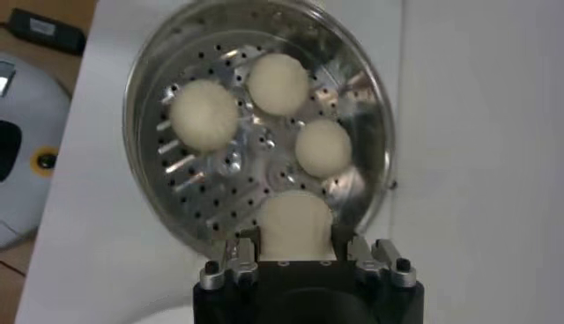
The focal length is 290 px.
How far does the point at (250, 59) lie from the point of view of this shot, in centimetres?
37.1 centimetres.
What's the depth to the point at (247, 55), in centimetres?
37.0 centimetres.
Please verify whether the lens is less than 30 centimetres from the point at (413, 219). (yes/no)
No.
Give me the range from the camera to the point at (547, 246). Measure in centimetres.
36.4 centimetres.
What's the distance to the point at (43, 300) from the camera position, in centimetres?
38.7 centimetres.
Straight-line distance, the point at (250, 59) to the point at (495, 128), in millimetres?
389 millimetres.
